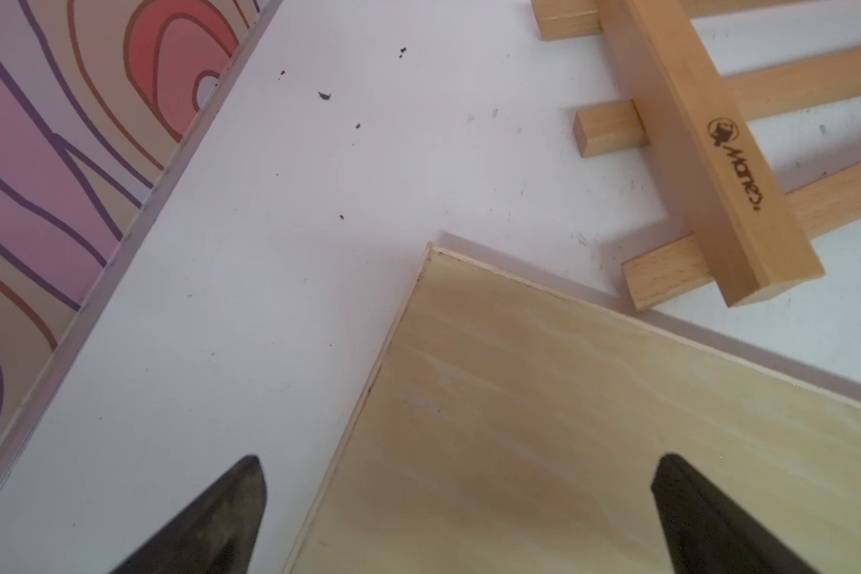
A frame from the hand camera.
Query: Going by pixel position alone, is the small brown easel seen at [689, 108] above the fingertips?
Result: yes
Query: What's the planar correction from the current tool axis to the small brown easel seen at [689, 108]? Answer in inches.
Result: 3.6 in right / 2.6 in up
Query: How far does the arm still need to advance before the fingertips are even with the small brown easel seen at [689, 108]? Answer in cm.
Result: about 10.1 cm
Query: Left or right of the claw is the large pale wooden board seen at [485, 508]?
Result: right
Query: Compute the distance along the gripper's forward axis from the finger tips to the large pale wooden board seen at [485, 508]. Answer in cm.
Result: about 2.9 cm
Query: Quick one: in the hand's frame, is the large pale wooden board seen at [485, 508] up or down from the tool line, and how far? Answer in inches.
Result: 2.2 in down
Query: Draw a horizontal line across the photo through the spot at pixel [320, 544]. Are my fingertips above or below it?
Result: above
